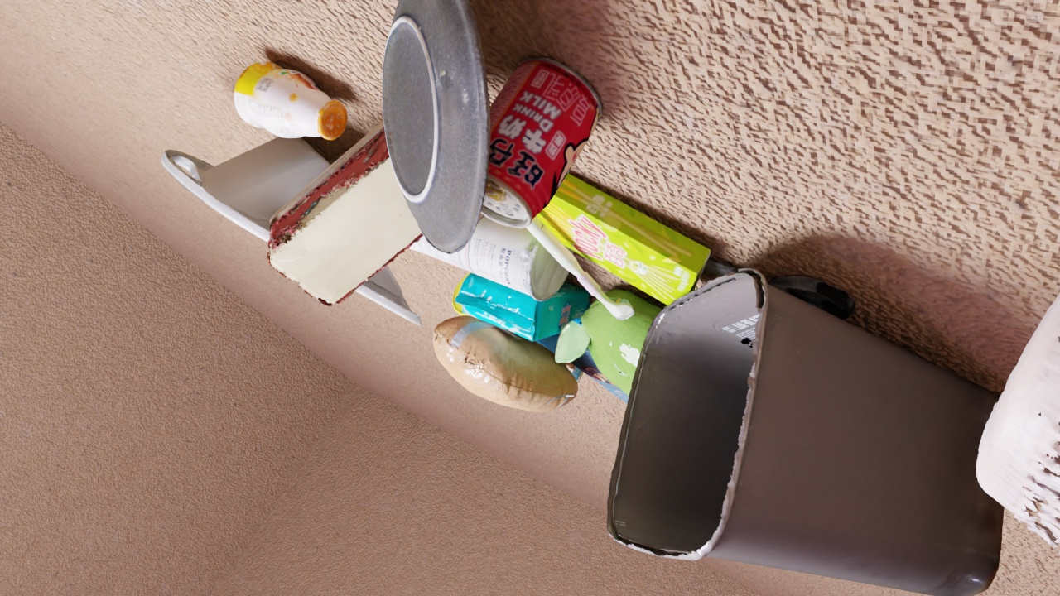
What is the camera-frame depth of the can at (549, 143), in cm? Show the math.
Edge pixels: (573, 71), (483, 215)
Real size across the view ≈ 11.1 cm
Size in pixels = √((573 − 483)² + (215 − 71)²) = 170 px
Focal length ≈ 760 px
Distance = focal length × real size ÷ size in pixels = 760 × 11.1 ÷ 170 = 49.6 cm
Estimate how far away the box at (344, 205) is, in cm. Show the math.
Edge pixels: (271, 265), (392, 164)
Real size across the view ≈ 14.1 cm
Size in pixels = √((392 − 271)² + (265 − 164)²) = 158 px
Distance = focal length × real size ÷ size in pixels = 760 × 14.1 ÷ 158 = 67.8 cm
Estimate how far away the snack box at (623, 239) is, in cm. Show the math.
Edge pixels: (549, 202), (696, 282)
Real size across the view ≈ 13.7 cm
Size in pixels = √((696 − 549)² + (282 − 202)²) = 167 px
Distance = focal length × real size ÷ size in pixels = 760 × 13.7 ÷ 167 = 62.3 cm
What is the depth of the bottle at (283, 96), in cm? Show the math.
Edge pixels: (236, 81), (346, 127)
Real size across the view ≈ 11.0 cm
Size in pixels = √((346 − 236)² + (127 − 81)²) = 119 px
Distance = focal length × real size ÷ size in pixels = 760 × 11.0 ÷ 119 = 70.3 cm
